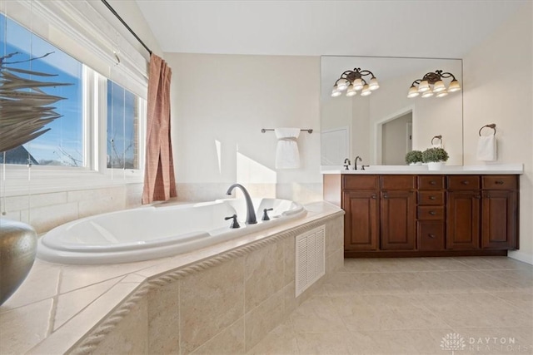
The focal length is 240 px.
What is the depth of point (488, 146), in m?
2.502
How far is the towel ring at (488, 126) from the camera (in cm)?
251.2
